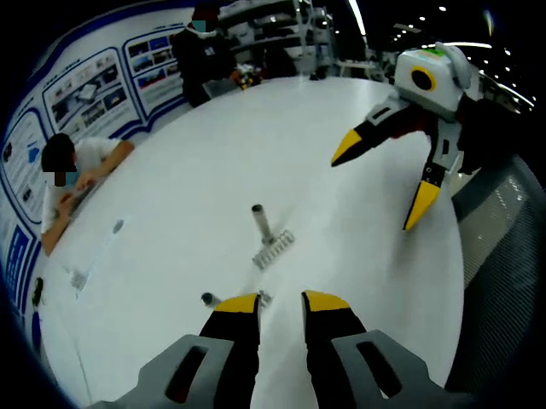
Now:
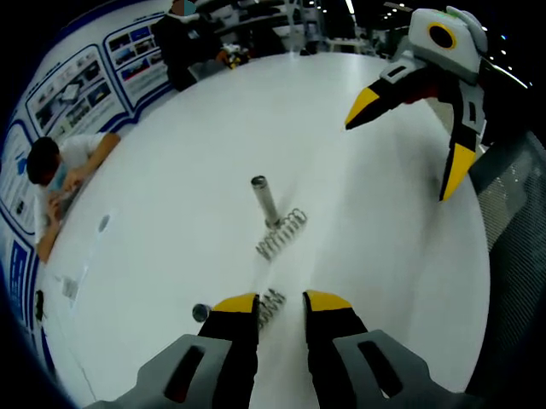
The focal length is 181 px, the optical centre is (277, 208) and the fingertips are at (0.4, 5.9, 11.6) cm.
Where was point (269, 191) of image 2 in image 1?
[265, 216]
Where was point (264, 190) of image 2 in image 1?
[261, 216]
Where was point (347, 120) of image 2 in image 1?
[333, 159]
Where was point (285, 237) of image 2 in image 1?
[276, 252]
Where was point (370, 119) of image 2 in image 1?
[353, 158]
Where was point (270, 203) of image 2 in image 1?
[266, 225]
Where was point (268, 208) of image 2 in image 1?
[264, 230]
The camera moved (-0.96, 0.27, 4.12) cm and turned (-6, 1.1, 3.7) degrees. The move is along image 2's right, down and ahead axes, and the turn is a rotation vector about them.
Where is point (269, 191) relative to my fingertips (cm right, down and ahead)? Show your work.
In image 1: (265, 216)
Lens distortion: small
Without the rotation = (265, 216) rotated by (6, -1.1, -3.7) degrees = (261, 198)
Parallax in x = 261 - 269 = -8 px, too small to triangulate
Depth by eye ≈ 13.4 cm
Right of the camera = (x - centre x) × depth / focal length = (269 - 277) × 13.4 / 181 = -0.6 cm
Down from the camera = (y - centre y) × depth / focal length = (191 - 208) × 13.4 / 181 = -1.3 cm
Offset = (right, down, depth) - fingertips = (-0.6, -1.3, 13.4) - (0.4, 5.9, 11.6) = (-1.0, -7.2, 1.8) cm
Would closing now pinch that exact spot? no
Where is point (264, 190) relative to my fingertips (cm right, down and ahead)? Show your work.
In image 1: (261, 216)
Lens distortion: small
Without the rotation = (261, 216) rotated by (6, -1.1, -3.7) degrees = (257, 198)
Parallax in y = 198 - 190 = 8 px, too small to triangulate
Depth by eye ≈ 13.0 cm
Right of the camera = (x - centre x) × depth / focal length = (264 - 277) × 13.0 / 181 = -0.9 cm
Down from the camera = (y - centre y) × depth / focal length = (190 - 208) × 13.0 / 181 = -1.3 cm
Offset = (right, down, depth) - fingertips = (-0.9, -1.3, 13.0) - (0.4, 5.9, 11.6) = (-1.3, -7.2, 1.4) cm
Would closing now pinch that exact spot? no
